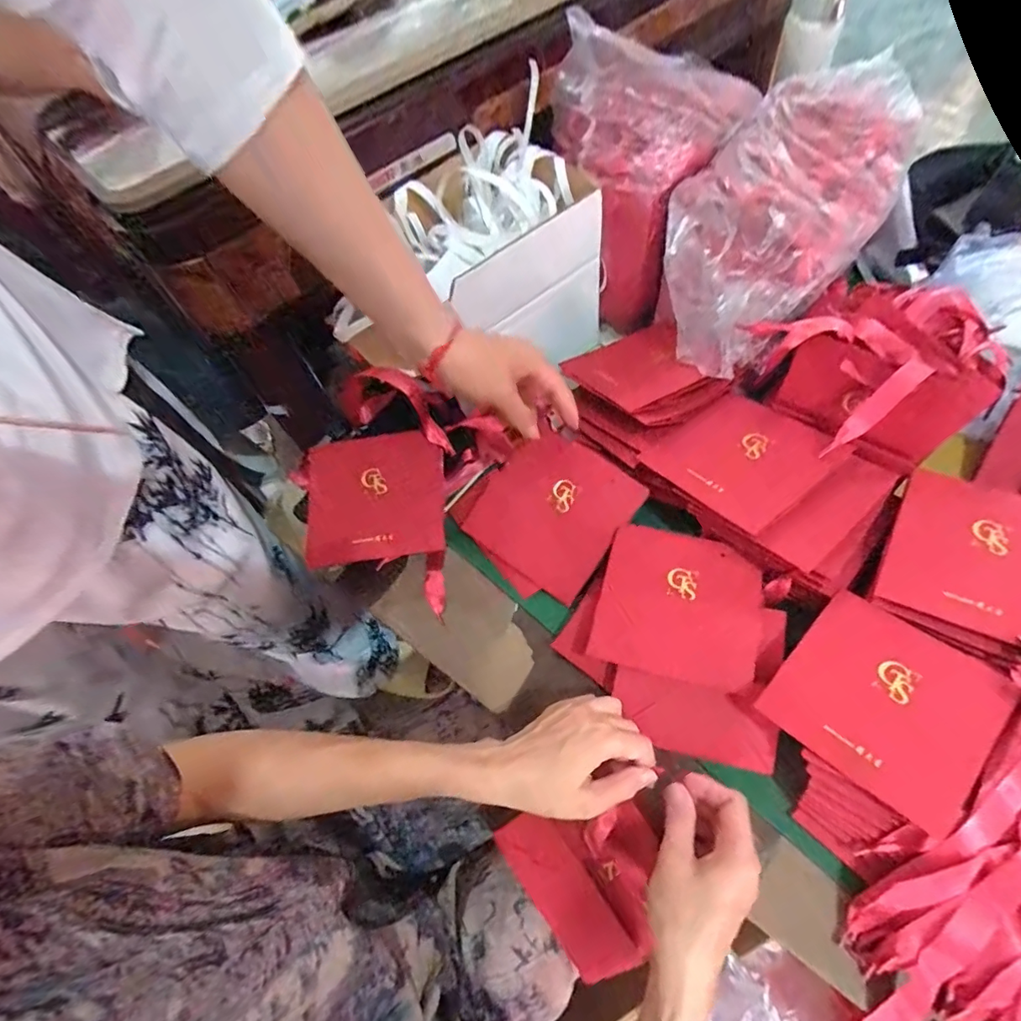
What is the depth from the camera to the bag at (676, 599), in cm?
45.2
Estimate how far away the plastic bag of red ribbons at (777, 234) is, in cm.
51.7
